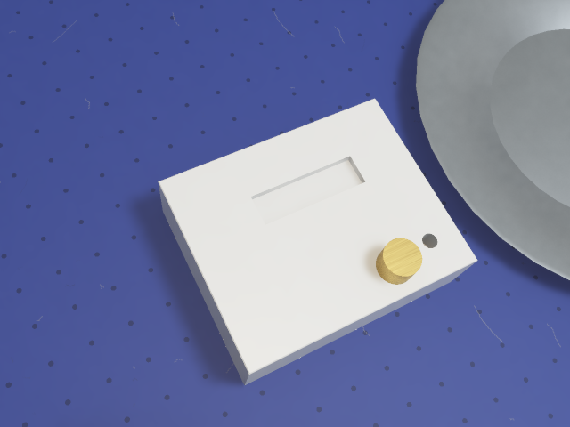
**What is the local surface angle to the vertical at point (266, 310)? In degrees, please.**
90°

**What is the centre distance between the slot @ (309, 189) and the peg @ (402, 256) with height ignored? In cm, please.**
6cm

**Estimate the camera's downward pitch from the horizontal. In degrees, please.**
66°

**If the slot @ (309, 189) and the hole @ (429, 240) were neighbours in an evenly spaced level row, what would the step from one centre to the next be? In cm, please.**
7cm

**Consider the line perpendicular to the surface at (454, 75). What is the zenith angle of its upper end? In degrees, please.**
13°

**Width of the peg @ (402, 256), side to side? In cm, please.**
2cm

